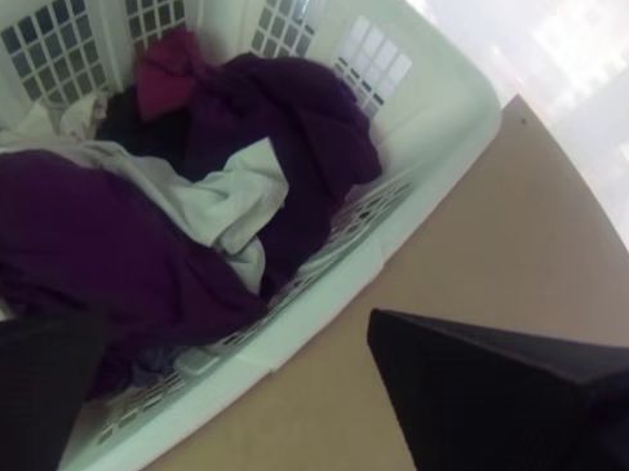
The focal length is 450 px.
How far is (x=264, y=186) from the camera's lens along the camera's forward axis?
409mm

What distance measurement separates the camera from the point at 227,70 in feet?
1.710

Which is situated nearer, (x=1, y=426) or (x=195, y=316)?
(x=1, y=426)

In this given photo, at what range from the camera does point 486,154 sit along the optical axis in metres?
0.384

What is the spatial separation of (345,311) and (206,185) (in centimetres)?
17.3

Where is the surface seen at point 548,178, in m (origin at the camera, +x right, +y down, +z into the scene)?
(0.237, -0.052, 0.402)

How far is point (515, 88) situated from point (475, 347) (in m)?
0.666

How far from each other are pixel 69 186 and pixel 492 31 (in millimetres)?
605

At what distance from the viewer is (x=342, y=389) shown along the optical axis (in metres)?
0.286

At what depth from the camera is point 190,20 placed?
0.520 m

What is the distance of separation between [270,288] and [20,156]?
0.268m

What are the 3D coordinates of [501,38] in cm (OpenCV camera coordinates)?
(29.3, -28.6, 58.2)

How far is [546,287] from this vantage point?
36.3 centimetres

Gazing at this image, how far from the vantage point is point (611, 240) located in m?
0.413

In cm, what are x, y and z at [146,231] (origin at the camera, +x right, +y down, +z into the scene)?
(-14.5, -0.2, 36.8)

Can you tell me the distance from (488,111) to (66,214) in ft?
1.286

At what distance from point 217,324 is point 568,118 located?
0.575m

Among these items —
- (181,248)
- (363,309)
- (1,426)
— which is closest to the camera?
(1,426)

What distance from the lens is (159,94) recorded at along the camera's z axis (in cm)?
51.5

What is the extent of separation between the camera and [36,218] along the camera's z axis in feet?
1.065

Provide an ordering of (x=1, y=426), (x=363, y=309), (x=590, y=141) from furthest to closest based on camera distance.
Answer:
(x=590, y=141)
(x=363, y=309)
(x=1, y=426)

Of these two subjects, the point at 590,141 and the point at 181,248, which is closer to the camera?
the point at 181,248
